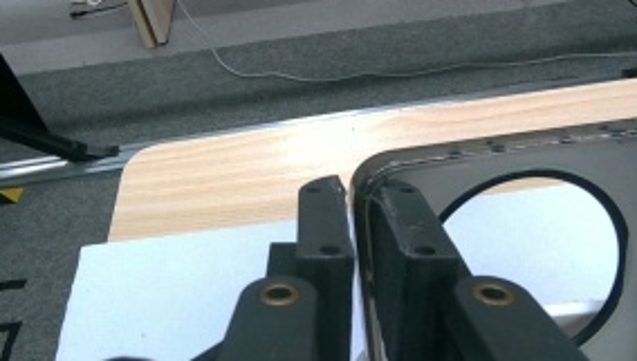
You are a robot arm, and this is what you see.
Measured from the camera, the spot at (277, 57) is 147.6 cm away.
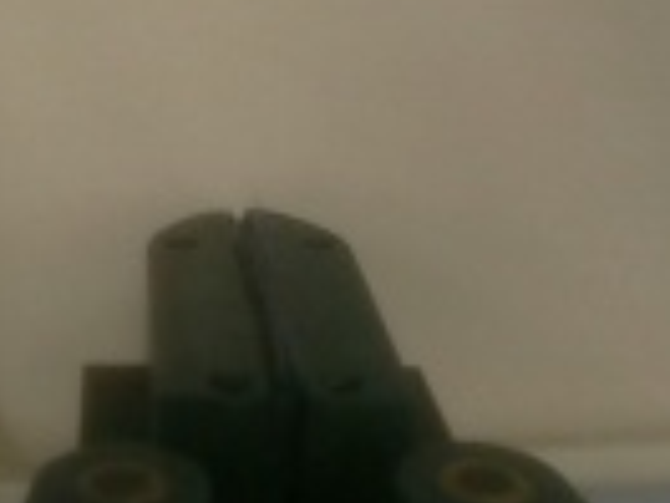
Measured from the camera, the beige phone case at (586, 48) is 12.3 cm away.
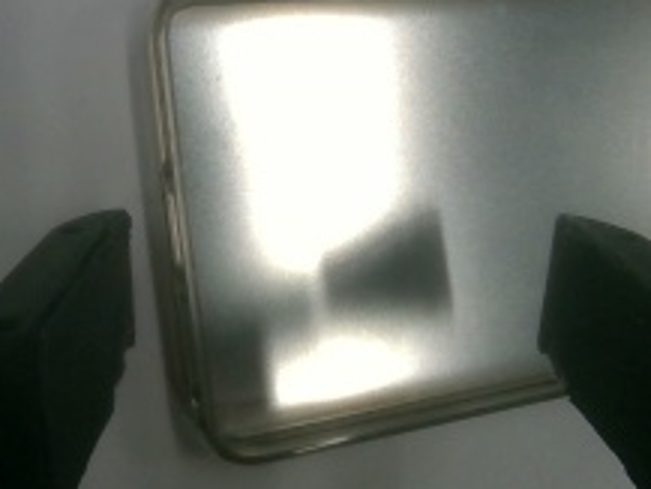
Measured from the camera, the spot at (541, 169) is 13.6 cm away.
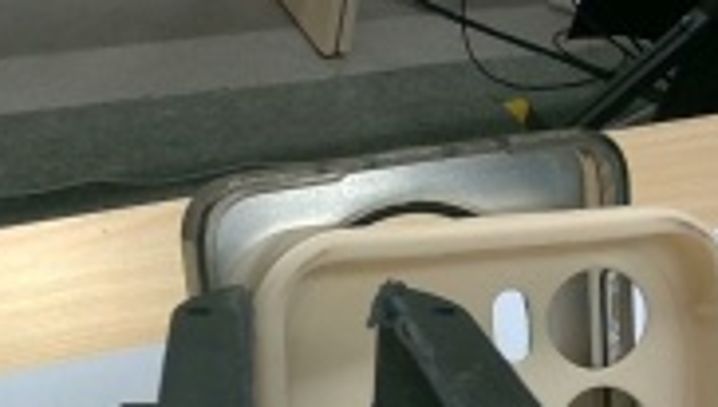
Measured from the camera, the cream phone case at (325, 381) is 11.9 cm away.
